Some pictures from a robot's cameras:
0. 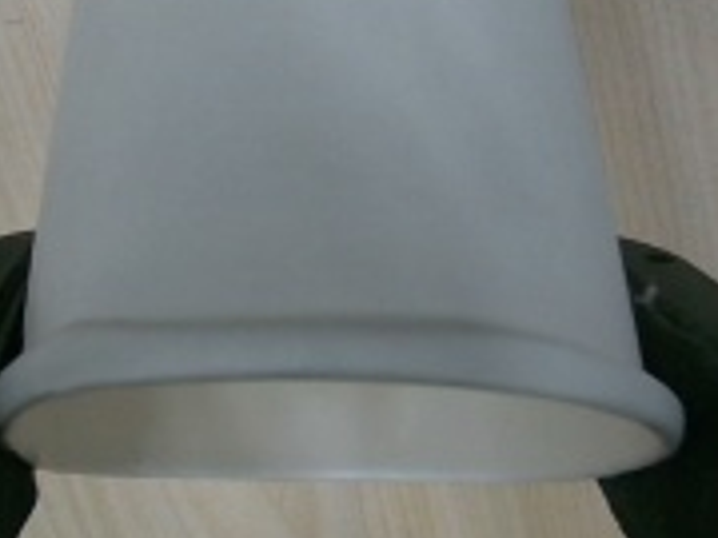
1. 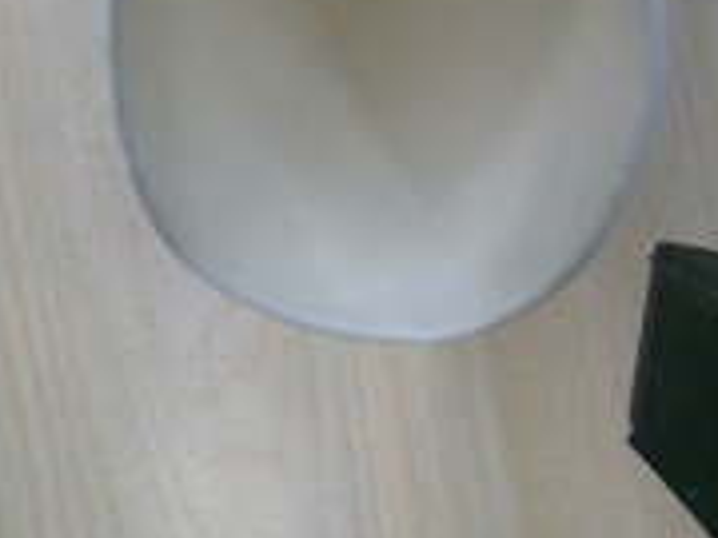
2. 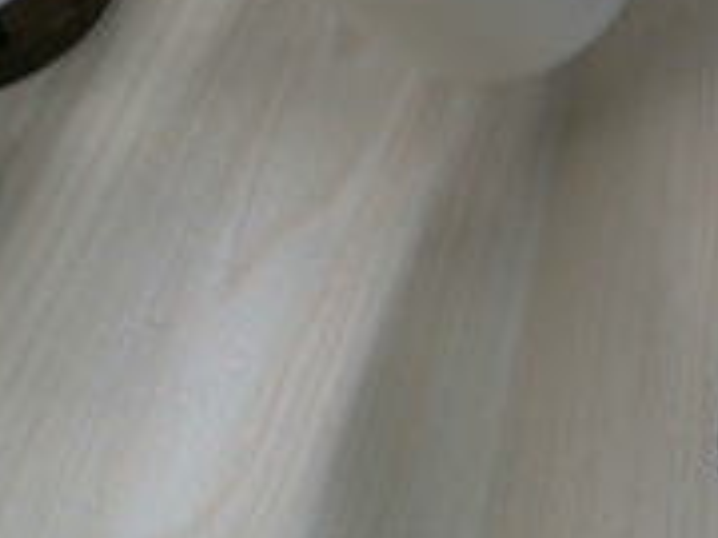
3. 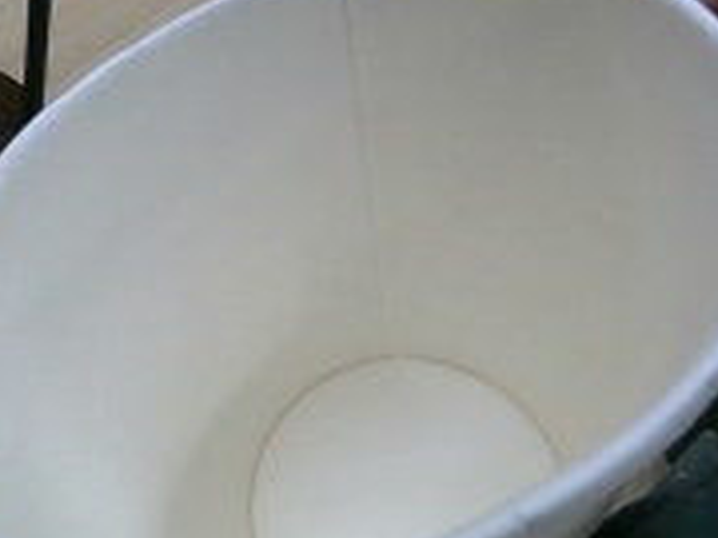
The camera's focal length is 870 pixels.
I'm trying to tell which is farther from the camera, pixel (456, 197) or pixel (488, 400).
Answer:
pixel (488, 400)
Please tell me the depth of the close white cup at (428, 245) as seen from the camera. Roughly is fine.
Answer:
116 millimeters
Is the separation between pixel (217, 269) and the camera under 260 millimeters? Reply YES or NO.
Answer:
YES
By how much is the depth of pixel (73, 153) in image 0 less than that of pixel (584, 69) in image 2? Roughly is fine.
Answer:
190 millimeters
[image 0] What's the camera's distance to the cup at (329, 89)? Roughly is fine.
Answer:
56 millimeters
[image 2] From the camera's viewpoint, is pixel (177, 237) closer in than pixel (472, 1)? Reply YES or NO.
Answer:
NO
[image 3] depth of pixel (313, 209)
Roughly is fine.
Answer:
109 millimeters
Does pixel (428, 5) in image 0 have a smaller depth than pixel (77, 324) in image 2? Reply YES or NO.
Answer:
YES
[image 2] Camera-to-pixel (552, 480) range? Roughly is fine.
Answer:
188 millimeters
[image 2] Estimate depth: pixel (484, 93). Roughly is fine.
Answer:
250 millimeters
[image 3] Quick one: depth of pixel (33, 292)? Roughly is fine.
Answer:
84 millimeters
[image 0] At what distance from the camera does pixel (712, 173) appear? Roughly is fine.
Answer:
190 millimeters
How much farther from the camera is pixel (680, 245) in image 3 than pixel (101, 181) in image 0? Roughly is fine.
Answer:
24 millimeters
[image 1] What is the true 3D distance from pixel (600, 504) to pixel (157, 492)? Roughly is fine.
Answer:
104 millimeters
